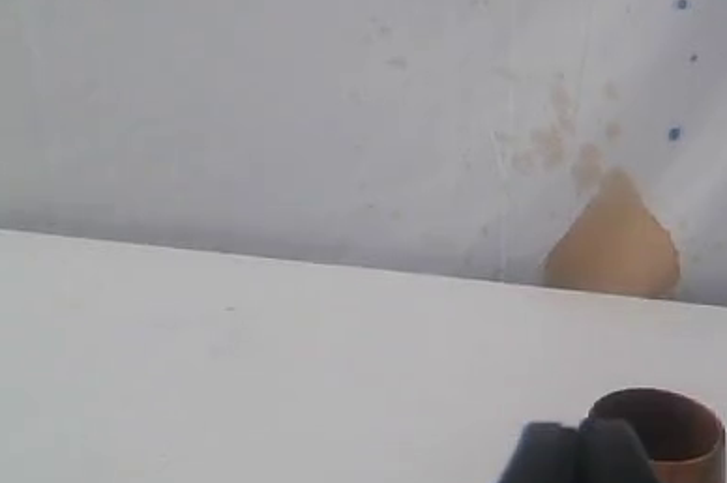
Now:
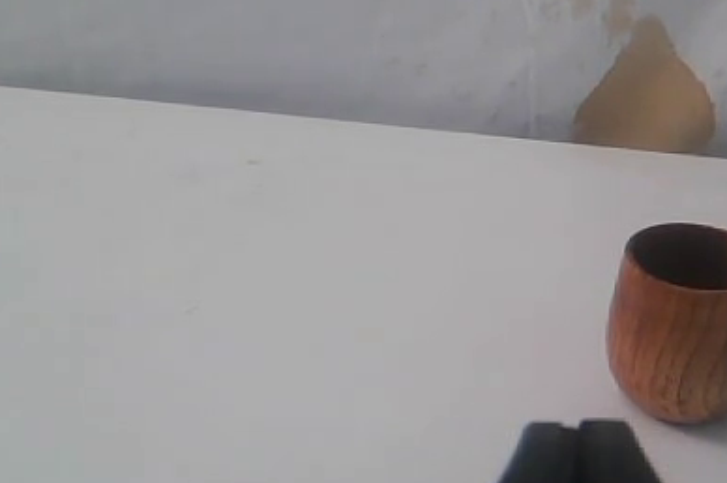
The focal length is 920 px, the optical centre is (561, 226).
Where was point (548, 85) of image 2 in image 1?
[519, 231]
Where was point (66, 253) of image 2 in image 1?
[42, 406]
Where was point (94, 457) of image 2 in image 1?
out of view
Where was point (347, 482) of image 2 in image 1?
out of view
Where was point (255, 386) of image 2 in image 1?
out of view
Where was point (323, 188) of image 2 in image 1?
[298, 335]
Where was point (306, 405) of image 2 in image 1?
out of view
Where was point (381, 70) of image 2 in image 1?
[359, 215]
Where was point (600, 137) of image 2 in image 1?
[569, 281]
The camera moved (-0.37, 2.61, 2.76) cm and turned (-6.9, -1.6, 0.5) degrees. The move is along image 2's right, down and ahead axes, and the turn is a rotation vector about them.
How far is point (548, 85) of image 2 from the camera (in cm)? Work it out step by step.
Same point in image 1: (519, 231)
Lens distortion: small
With the camera's turn undone = (519, 231) rotated by (6.9, 1.6, -0.5) degrees = (544, 120)
Parallax in y = 120 - 85 = 35 px
Pixels from centre = 120 - 226 = -106 px
Depth = (focal length * move down - pixels from centre * move ahead) / parallax = (920 * 2.61 - (-106) * 2.76) / 35 = (2401.2 - (-292.56)) / 35 = 2693.76 / 35 = 77.0 cm
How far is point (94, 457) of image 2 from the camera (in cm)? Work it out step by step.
Same point in image 1: out of view, so can't triangulate
Depth by eye ≈ 39.0 cm
